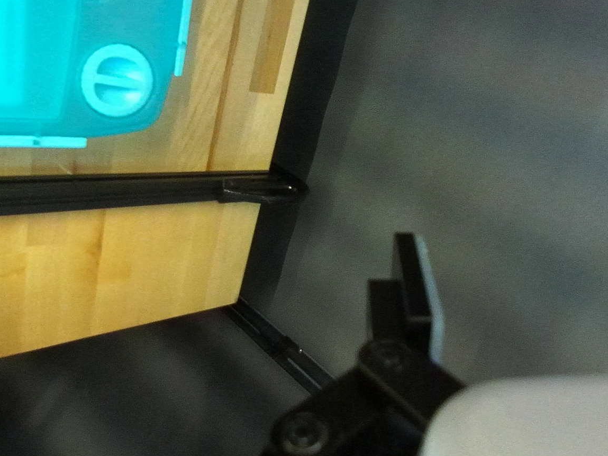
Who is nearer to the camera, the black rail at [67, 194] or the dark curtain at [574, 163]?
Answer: The black rail
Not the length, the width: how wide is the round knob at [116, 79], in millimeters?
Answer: Approx. 40 mm
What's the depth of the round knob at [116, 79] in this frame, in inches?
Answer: Approx. 12 in
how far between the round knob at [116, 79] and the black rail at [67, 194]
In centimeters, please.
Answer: Approx. 12 cm
